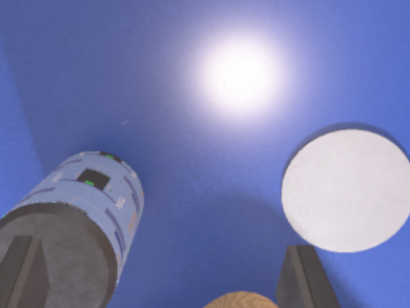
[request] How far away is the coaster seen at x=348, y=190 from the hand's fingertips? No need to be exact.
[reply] 228 mm
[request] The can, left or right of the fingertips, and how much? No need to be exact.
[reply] 47 mm to the left
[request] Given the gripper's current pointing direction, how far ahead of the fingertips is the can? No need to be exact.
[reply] 69 mm
